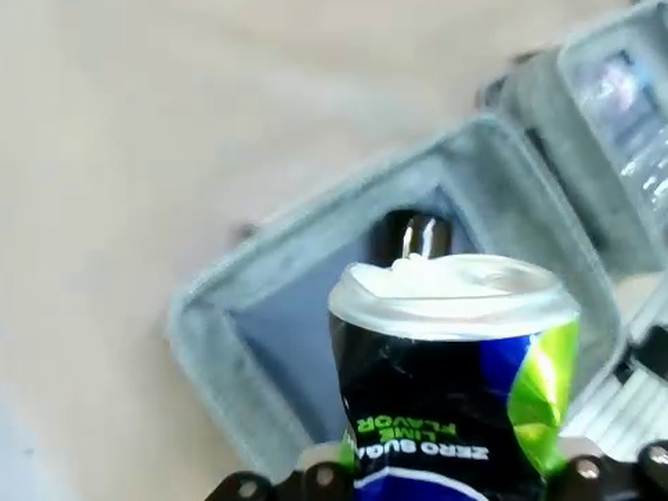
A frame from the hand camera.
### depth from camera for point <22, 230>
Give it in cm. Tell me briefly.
The z-distance from the camera to point <22, 230> is 33.2 cm.

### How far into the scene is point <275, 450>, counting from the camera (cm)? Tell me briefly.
The photo places point <275, 450> at a depth of 29.9 cm.

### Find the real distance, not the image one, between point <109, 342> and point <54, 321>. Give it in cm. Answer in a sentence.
The segment joining point <109, 342> and point <54, 321> has a length of 4.6 cm.

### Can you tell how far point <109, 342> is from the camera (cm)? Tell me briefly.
Point <109, 342> is at a depth of 33.6 cm.

